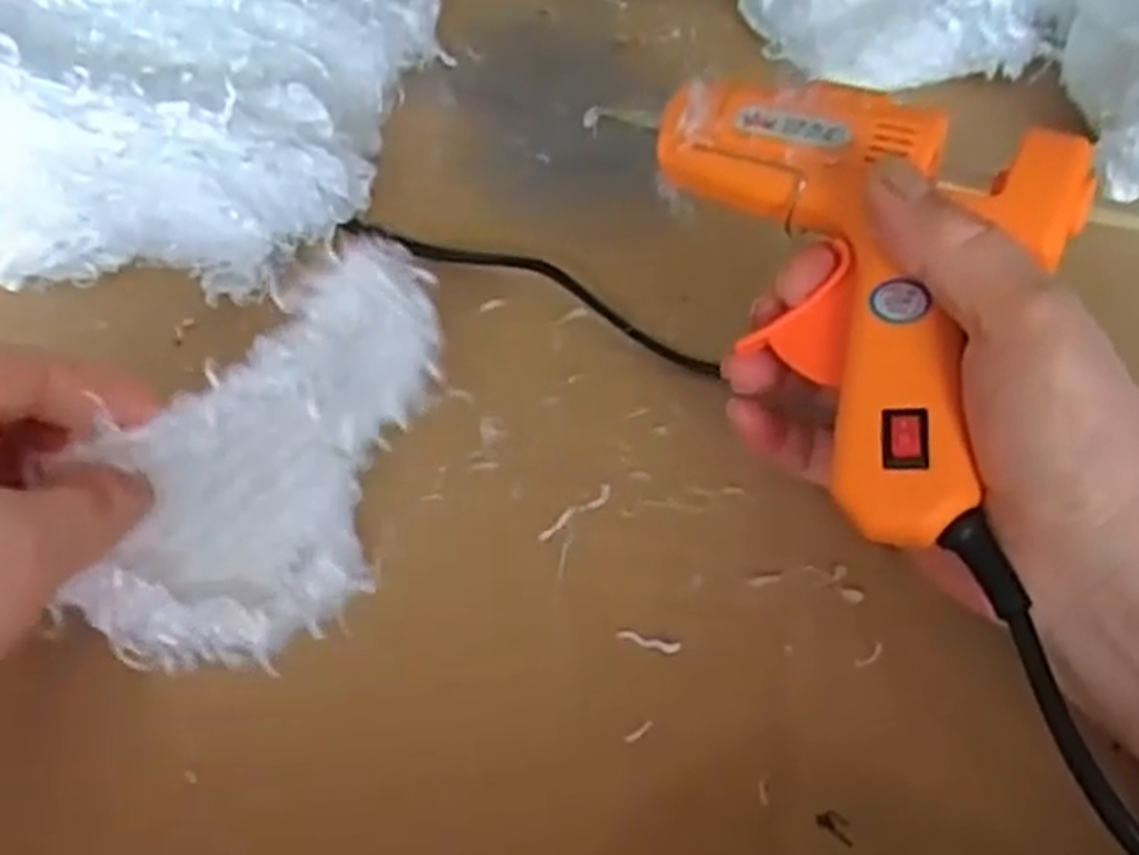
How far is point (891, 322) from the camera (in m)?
0.290
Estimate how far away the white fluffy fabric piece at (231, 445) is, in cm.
31.2
